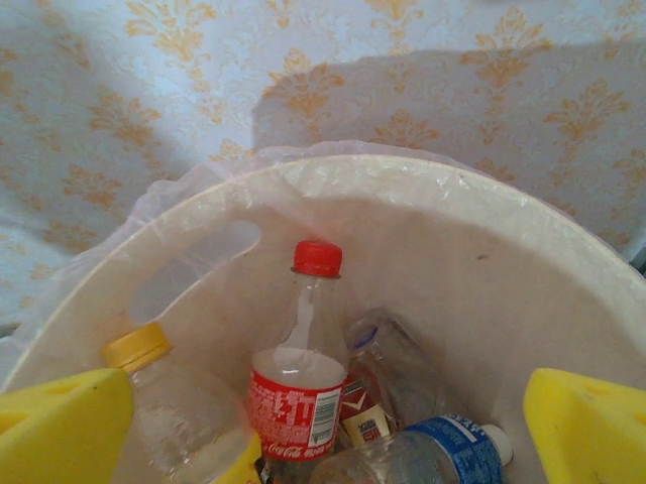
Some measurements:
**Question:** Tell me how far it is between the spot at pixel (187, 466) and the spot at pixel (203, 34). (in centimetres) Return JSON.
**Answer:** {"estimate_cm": 25.6}

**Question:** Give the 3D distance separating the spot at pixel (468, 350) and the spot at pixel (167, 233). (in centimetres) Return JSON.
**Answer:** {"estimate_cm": 21.8}

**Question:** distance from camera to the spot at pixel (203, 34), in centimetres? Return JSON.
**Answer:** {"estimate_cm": 25.7}

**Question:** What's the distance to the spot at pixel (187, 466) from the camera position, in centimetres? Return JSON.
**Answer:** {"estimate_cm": 19.5}

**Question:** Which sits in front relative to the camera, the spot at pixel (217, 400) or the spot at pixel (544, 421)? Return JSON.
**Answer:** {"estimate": "spot at pixel (544, 421)"}

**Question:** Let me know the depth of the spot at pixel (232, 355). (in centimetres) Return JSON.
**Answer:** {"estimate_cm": 27.6}

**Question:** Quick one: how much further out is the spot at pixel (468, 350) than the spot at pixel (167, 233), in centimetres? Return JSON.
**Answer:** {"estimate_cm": 7.7}

